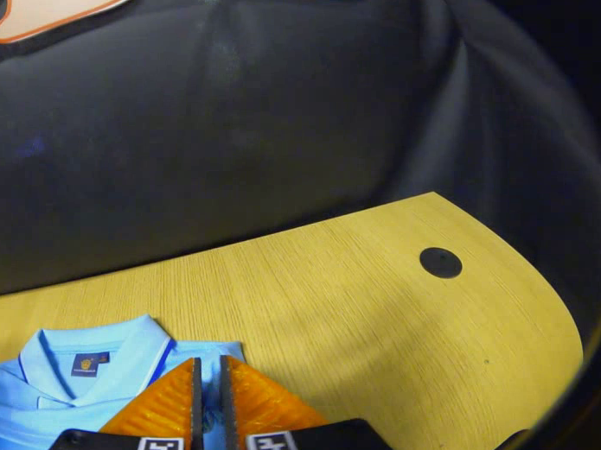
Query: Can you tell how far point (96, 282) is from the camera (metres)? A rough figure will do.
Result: 0.25 m.
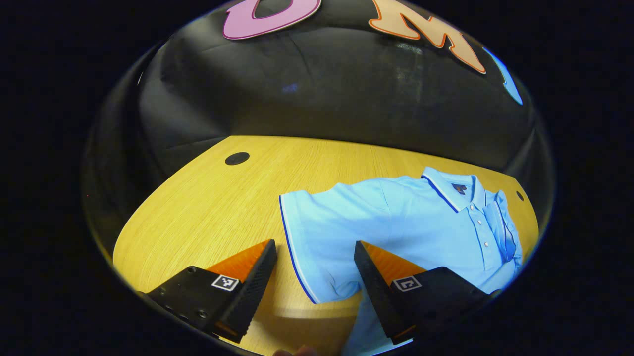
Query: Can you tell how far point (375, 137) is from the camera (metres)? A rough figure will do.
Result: 0.32 m.
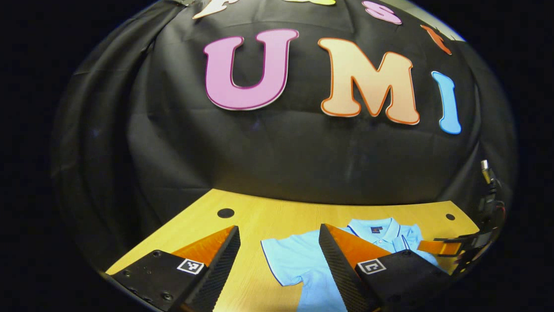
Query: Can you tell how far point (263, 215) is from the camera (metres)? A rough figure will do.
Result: 0.41 m.
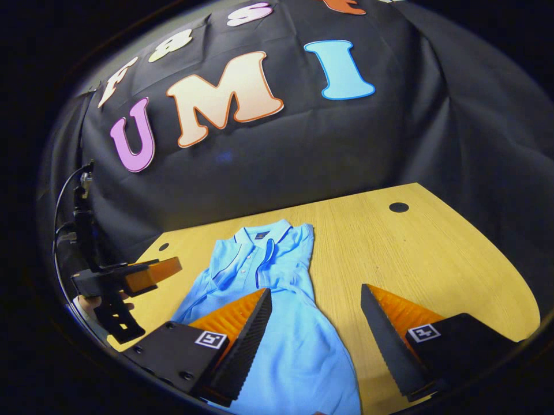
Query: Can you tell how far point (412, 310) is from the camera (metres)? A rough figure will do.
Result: 0.07 m.
